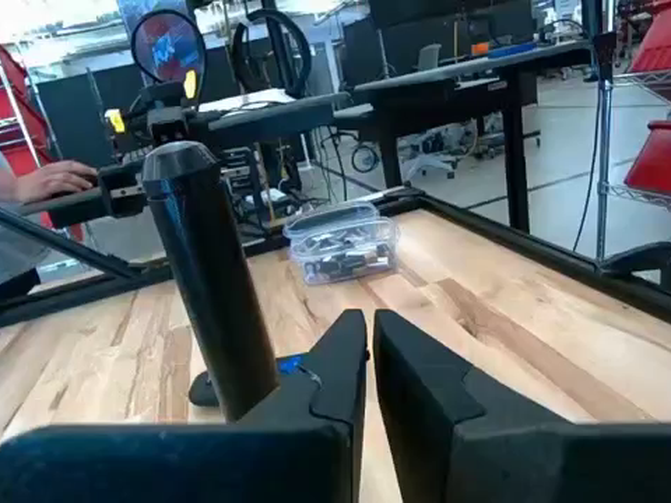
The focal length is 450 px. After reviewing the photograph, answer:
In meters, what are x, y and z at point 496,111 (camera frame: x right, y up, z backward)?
(0.537, 0.468, -1.511)

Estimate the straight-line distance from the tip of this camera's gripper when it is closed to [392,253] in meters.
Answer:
0.506

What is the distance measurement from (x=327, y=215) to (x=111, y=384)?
0.408 m

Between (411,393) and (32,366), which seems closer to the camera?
(411,393)

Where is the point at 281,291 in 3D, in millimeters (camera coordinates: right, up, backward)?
(-72, -53, -602)

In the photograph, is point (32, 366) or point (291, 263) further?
point (291, 263)

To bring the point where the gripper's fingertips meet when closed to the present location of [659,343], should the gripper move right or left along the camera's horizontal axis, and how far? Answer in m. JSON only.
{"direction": "right", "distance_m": 0.246}

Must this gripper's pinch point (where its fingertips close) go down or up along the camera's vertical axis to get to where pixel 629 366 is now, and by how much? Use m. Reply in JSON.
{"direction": "down", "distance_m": 0.068}

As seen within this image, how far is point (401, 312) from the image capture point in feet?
1.598

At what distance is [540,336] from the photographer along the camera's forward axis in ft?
1.305

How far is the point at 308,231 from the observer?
2.333 feet

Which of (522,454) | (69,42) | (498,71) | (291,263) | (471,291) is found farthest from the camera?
(69,42)

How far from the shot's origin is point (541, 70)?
1.286 meters

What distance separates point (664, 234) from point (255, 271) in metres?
1.759

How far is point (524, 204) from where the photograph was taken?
67.38 inches

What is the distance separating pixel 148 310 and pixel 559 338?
1.688 ft

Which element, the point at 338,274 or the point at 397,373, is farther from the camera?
the point at 338,274

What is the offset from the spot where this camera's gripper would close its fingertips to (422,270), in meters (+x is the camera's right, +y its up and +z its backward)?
(0.101, -0.005, -0.465)

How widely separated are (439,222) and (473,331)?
0.324 meters

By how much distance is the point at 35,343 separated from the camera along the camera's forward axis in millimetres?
609

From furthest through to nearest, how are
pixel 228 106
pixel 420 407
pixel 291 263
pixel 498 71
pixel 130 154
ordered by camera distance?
1. pixel 498 71
2. pixel 228 106
3. pixel 291 263
4. pixel 130 154
5. pixel 420 407

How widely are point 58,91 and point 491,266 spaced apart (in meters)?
4.215

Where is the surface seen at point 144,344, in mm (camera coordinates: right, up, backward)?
(-229, -112, -537)

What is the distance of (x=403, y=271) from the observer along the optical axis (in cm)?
58.1

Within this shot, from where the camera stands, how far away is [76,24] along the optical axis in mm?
3927

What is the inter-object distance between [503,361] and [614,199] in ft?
5.165

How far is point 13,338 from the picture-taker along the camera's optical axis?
63.5 centimetres
